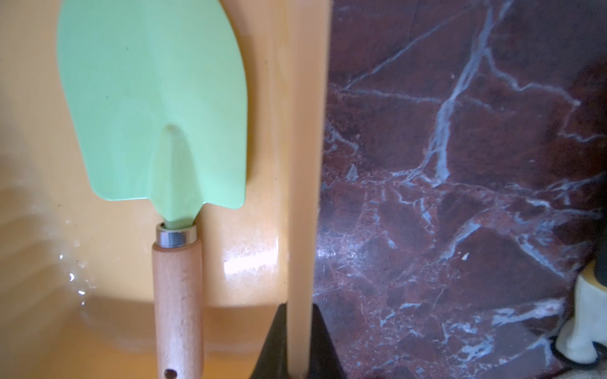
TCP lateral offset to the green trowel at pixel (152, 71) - 0.057 meters to the left
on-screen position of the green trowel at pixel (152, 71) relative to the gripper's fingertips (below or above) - above
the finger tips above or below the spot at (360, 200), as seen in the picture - below
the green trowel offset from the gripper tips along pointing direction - 0.031 meters
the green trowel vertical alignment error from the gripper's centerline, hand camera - 0.089 meters up
